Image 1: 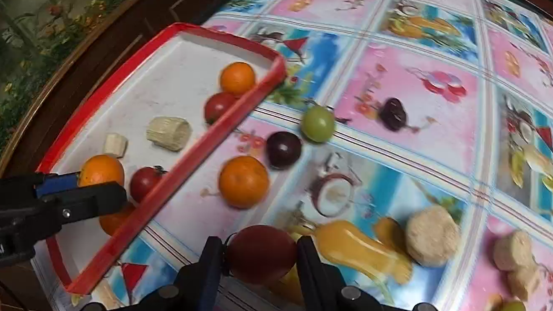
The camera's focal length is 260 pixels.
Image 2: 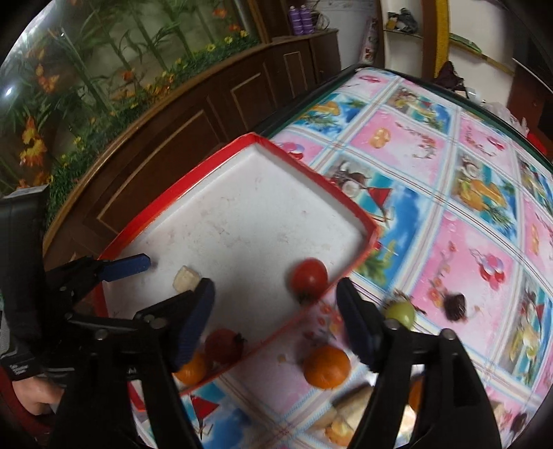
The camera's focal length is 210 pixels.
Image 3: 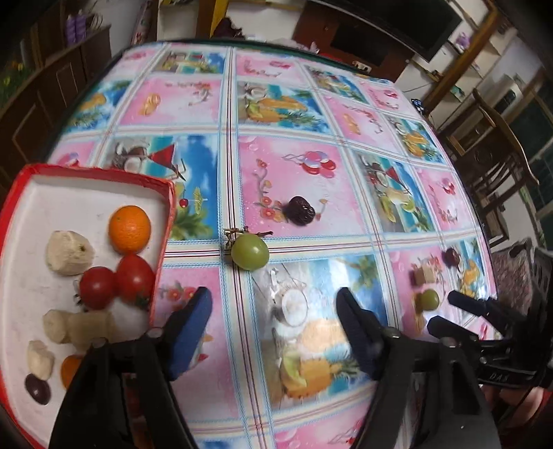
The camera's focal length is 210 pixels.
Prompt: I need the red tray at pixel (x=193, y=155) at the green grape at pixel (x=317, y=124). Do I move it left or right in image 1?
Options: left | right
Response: right

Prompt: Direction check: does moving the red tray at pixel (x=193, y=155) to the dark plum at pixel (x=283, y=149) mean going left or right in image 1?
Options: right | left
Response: right

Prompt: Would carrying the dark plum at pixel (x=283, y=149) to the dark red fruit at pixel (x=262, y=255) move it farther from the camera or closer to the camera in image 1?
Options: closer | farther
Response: closer

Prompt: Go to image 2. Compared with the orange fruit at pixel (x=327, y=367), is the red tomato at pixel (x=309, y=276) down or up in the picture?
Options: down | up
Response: up

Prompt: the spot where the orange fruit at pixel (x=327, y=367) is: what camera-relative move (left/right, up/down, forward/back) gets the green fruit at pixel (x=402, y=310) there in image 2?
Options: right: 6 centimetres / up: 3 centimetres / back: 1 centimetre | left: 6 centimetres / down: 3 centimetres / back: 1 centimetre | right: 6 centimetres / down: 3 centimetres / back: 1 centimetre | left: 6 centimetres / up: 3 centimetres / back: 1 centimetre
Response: left: 6 centimetres / down: 3 centimetres / back: 1 centimetre

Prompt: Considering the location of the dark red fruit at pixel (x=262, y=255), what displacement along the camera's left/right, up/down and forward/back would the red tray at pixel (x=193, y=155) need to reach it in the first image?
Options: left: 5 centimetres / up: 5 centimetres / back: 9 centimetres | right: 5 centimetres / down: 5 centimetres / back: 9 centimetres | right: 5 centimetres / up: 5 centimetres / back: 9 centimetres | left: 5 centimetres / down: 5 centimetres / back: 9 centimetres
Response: right: 5 centimetres / down: 5 centimetres / back: 9 centimetres

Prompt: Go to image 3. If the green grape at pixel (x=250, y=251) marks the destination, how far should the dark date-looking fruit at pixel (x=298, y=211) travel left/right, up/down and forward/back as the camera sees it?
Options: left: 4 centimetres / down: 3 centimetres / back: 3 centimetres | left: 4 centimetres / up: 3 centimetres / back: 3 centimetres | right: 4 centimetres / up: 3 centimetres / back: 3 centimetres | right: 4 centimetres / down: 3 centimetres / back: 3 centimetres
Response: left: 4 centimetres / down: 3 centimetres / back: 3 centimetres

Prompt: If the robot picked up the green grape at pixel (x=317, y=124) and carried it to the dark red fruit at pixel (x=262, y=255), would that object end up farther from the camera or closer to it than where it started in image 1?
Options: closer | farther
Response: closer

